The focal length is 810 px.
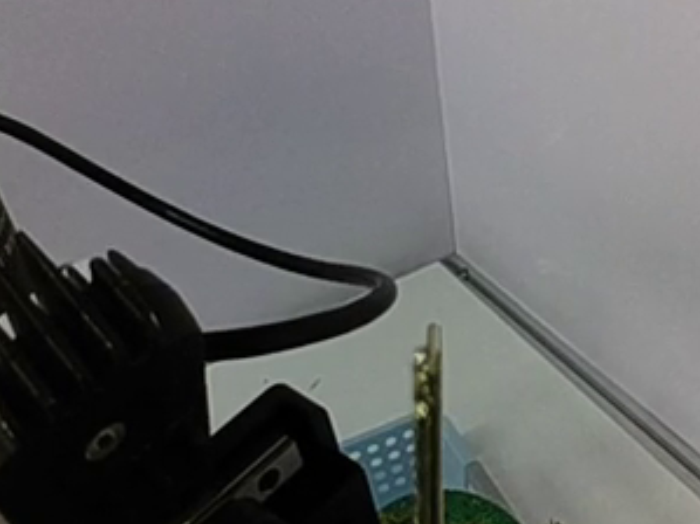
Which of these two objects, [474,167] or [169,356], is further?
[474,167]

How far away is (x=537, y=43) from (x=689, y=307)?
0.246 m

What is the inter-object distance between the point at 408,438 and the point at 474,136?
0.321 m

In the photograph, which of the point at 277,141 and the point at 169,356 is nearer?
the point at 169,356

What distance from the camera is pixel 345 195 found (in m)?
0.812

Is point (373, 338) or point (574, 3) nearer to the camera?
point (574, 3)

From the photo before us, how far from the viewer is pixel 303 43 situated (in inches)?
27.90

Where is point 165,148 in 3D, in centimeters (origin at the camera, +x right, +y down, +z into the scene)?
(-16.4, -10.0, 69.6)

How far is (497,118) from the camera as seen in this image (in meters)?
0.730

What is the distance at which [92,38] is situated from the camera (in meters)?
0.618

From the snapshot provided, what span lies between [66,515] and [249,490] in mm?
58

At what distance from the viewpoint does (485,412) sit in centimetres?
70.2

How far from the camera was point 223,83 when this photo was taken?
69.2 centimetres

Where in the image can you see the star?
(429, 501)

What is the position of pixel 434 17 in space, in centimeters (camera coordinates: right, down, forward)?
(7.9, -23.8, 75.7)

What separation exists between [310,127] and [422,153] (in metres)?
0.137

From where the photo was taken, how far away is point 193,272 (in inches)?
30.29

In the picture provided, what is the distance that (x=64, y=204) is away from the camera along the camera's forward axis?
673 mm
